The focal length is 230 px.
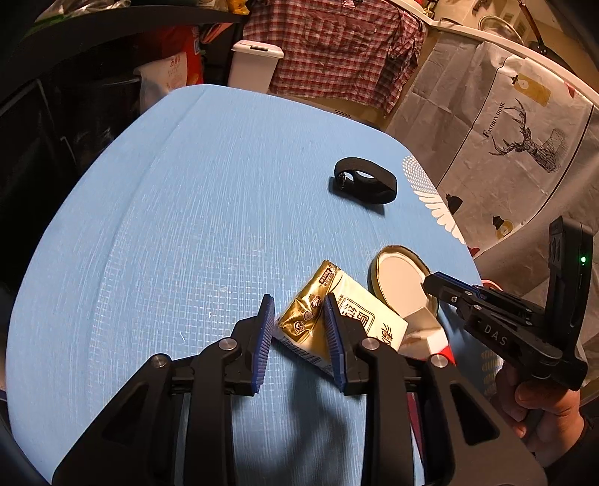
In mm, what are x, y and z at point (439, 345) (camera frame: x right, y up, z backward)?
(87, -63, -114)

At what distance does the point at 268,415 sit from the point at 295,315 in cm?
6.0

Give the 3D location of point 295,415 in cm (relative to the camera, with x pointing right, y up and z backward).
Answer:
(-0.2, -9.6, -10.3)

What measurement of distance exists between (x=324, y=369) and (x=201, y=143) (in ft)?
0.75

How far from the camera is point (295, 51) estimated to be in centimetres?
75.4

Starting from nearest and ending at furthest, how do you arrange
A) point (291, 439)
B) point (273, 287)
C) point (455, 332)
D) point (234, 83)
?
point (291, 439) → point (273, 287) → point (455, 332) → point (234, 83)

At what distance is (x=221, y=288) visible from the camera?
13.3 cm

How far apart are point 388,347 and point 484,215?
624mm

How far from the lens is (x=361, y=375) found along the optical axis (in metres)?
0.07

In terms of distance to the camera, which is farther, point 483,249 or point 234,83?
point 234,83

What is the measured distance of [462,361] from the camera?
0.515ft

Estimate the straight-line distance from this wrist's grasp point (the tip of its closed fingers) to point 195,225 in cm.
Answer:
9.0

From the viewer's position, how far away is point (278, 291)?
14.6cm

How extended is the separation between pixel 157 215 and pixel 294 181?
5.03 inches

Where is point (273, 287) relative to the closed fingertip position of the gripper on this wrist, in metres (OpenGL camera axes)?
(-0.017, 0.007, -0.016)

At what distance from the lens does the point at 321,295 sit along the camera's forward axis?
0.12m

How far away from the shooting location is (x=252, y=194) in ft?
0.62

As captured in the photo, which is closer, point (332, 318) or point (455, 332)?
point (332, 318)

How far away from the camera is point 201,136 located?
213 mm

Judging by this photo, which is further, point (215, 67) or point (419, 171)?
point (215, 67)

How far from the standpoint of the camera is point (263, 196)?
19.1 centimetres

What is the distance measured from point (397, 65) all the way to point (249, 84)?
27.66 inches

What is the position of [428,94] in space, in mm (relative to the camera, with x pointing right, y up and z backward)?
(528, 611, -687)

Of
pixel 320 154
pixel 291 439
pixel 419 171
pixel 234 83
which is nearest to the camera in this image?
pixel 291 439

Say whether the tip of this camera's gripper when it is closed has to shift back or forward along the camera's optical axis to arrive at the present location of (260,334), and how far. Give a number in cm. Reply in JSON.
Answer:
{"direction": "back", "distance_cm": 4.4}

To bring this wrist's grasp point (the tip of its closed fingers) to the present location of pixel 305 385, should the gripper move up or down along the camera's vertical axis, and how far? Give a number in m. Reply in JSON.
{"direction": "down", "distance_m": 0.048}

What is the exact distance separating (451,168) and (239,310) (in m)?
0.72
